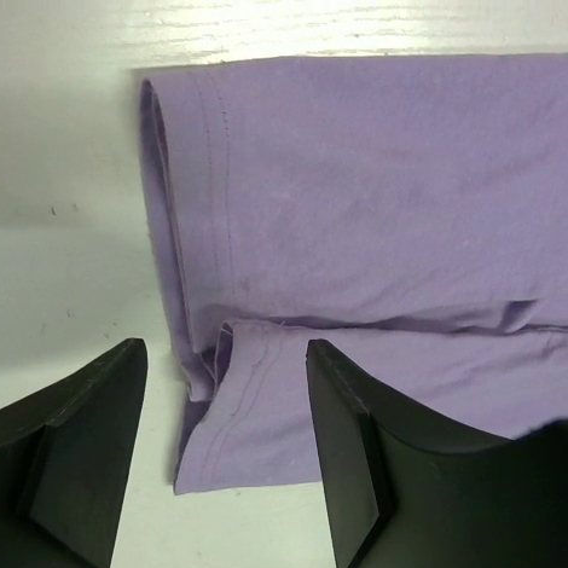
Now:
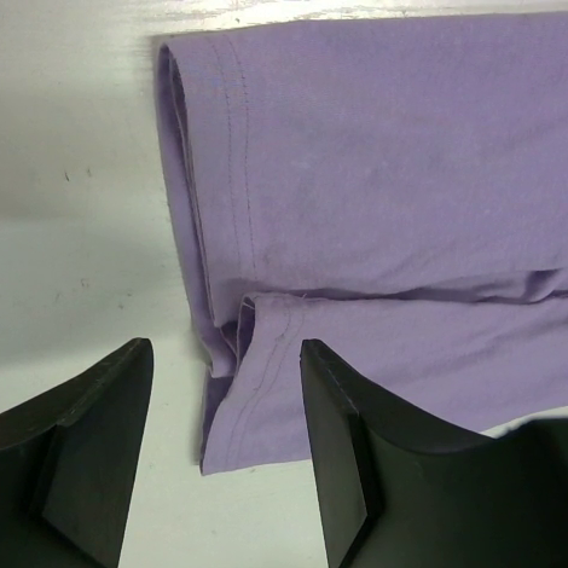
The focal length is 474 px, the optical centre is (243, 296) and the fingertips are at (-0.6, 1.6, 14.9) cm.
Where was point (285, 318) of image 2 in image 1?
[263, 345]
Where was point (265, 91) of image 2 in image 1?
[246, 125]
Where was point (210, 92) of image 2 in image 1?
[191, 126]
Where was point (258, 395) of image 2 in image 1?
[234, 420]
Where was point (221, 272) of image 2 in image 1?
[201, 298]
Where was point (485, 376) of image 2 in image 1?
[462, 405]
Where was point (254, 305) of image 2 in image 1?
[232, 331]
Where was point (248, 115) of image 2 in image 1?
[229, 148]
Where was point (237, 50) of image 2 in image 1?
[219, 85]
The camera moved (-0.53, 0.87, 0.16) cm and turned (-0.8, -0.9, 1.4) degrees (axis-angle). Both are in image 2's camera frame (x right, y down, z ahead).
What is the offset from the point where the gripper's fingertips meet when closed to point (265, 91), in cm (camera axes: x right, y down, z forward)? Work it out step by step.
Same point in image 1: (246, 125)
Lens distortion: small
Corrected for the turn = (246, 125) rotated by (0.8, 0.9, -1.4) degrees = (249, 117)
Shift in y = 117 - 91 = 26 px
Pixels from centre = 117 - 296 = -179 px
Depth = (focal length · move down - pixels from centre · move ahead) / shift = (474 · 0.87 - (-179) · 0.16) / 26 = (412.38 - (-28.64)) / 26 = 441.02 / 26 = 17.0 cm
Right of the camera = (x - centre x) · depth / focal length = (265 - 243) · 17.0 / 474 = 0.8 cm
Down from the camera = (y - centre y) · depth / focal length = (91 - 296) · 17.0 / 474 = -7.4 cm
Offset = (right, down, depth) - fingertips = (0.8, -7.4, 17.0) - (-0.6, 1.6, 14.9) = (1.4, -9.0, 2.1) cm
Between the fingers? no
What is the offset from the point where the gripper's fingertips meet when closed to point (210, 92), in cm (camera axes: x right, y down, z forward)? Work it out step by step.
Same point in image 1: (191, 126)
Lens distortion: small
Corrected for the turn = (191, 126) rotated by (0.8, 0.9, -1.4) degrees = (194, 120)
Shift in y = 120 - 92 = 28 px
Pixels from centre = 120 - 296 = -176 px
Depth = (focal length · move down - pixels from centre · move ahead) / shift = (474 · 0.87 - (-176) · 0.16) / 28 = (412.38 - (-28.16)) / 28 = 440.54 / 28 = 15.7 cm
Right of the camera = (x - centre x) · depth / focal length = (210 - 243) · 15.7 / 474 = -1.1 cm
Down from the camera = (y - centre y) · depth / focal length = (92 - 296) · 15.7 / 474 = -6.8 cm
Offset = (right, down, depth) - fingertips = (-1.1, -6.8, 15.7) - (-0.6, 1.6, 14.9) = (-0.5, -8.4, 0.8) cm
Between the fingers? no
